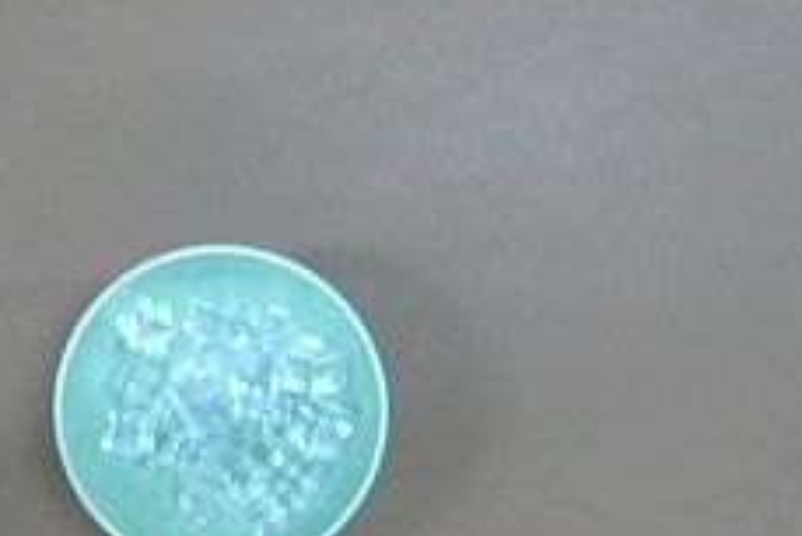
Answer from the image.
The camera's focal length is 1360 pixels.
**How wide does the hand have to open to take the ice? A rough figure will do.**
11 centimetres

